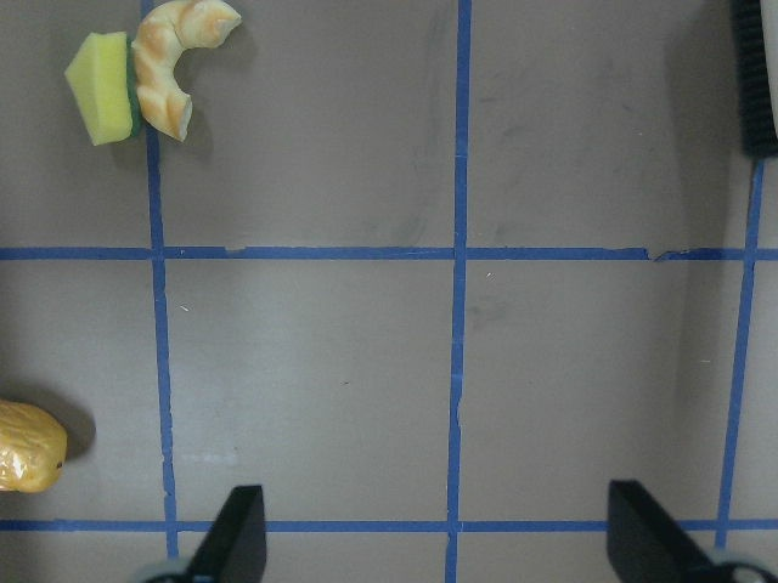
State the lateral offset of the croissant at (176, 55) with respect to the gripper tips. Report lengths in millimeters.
Left: 172 mm.
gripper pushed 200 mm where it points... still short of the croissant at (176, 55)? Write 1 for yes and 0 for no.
1
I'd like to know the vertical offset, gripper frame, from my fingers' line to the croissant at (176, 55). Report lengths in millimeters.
Up: 209 mm.
